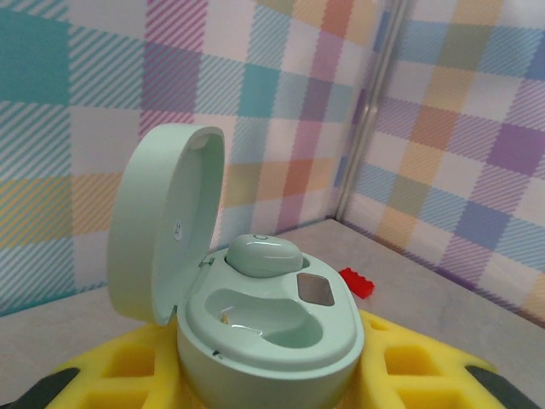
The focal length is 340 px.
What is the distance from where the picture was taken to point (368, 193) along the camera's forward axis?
921mm

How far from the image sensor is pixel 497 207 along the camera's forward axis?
716mm

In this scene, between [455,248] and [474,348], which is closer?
[474,348]

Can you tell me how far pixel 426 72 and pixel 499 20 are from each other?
157 mm

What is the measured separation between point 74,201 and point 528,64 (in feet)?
2.76

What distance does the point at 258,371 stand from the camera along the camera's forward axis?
55mm

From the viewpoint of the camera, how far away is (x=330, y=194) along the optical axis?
93.3 cm

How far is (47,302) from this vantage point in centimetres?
46.1

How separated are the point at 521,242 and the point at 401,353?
0.81 m

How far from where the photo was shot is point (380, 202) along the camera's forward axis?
2.953 feet

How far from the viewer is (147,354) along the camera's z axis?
2.67 inches

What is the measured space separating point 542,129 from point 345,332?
2.636ft

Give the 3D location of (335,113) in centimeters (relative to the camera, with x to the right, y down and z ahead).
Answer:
(16.3, -21.9, 79.9)

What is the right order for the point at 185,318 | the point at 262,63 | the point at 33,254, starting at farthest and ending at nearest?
the point at 262,63, the point at 33,254, the point at 185,318

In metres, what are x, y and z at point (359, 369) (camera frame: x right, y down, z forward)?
(0.018, 0.031, 0.063)

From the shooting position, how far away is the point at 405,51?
80.0 cm

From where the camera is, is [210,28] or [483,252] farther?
[483,252]

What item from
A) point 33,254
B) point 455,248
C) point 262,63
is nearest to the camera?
point 33,254

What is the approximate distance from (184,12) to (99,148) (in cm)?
21.5

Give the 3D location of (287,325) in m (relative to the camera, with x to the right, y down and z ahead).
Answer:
(0.004, 0.026, 0.072)

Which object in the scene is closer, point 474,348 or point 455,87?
point 474,348

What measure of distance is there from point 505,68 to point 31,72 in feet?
2.68

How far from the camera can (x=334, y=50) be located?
0.70m
